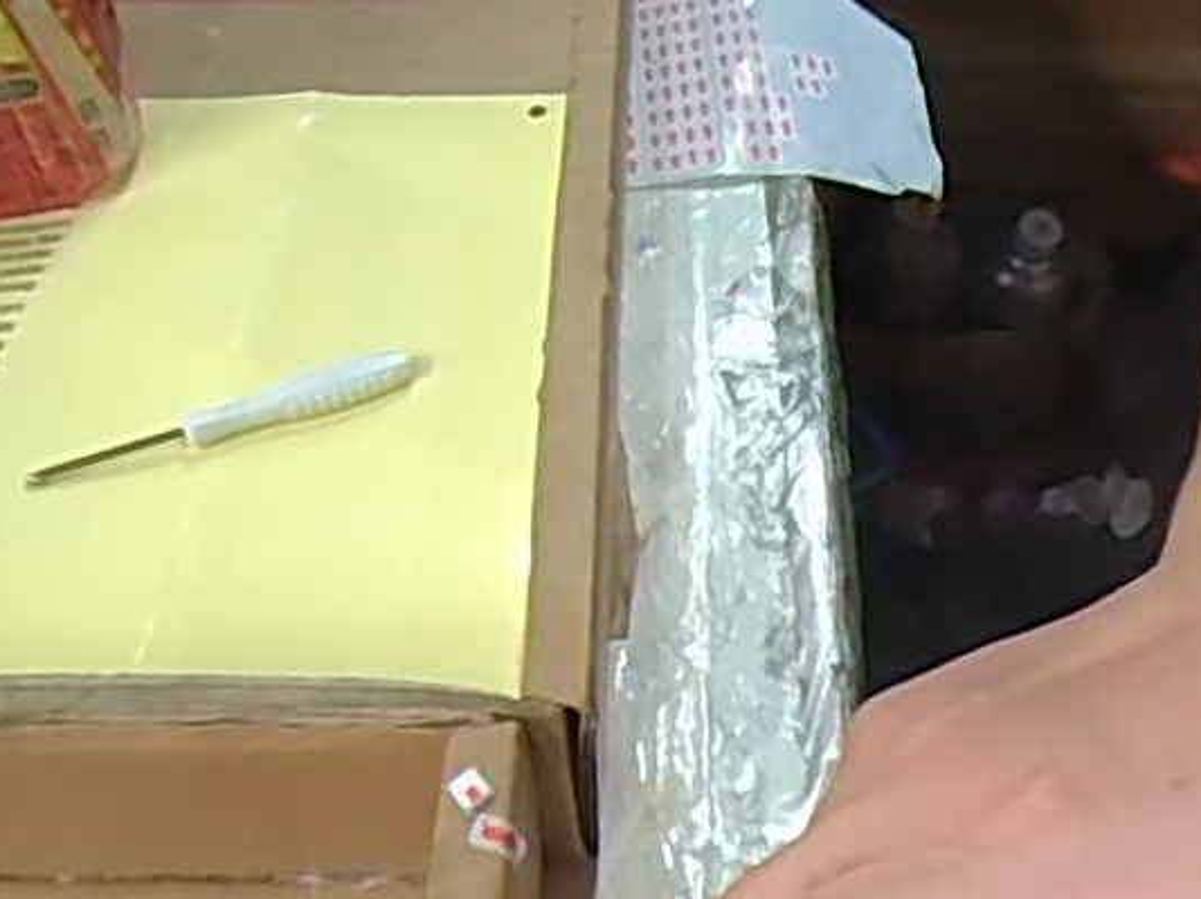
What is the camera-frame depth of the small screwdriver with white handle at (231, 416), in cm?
32.7
